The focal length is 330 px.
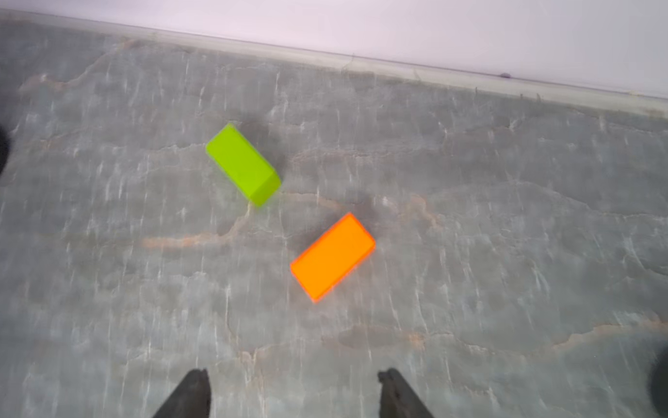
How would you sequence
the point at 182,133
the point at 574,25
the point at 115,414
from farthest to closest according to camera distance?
the point at 182,133
the point at 574,25
the point at 115,414

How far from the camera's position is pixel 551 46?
28.0 cm

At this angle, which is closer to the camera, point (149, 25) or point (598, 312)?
point (598, 312)

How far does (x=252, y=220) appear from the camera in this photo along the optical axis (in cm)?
27.9

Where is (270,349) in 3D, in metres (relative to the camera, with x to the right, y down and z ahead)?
(-0.050, 0.102, 0.252)

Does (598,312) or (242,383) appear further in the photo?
(598,312)

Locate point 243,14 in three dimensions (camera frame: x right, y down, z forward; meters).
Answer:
(-0.086, -0.172, 0.300)

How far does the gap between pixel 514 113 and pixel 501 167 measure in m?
0.05

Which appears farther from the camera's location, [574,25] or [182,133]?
[182,133]

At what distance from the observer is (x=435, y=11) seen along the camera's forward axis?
10.40 inches

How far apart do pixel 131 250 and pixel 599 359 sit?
0.37m

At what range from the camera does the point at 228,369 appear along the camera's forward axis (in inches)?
9.72

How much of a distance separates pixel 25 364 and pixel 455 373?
1.139 feet

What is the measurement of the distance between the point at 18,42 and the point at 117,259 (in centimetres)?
29.2

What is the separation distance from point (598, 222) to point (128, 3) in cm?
47.0

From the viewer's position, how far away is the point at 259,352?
0.25 meters

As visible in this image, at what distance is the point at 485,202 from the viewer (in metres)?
0.29

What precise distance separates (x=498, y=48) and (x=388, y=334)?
231mm

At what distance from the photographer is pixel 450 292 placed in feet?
0.88

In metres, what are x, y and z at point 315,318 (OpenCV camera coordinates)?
(-0.016, 0.081, 0.259)

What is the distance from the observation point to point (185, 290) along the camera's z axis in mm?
263

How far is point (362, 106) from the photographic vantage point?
12.24 inches

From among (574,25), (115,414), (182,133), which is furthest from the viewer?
(182,133)
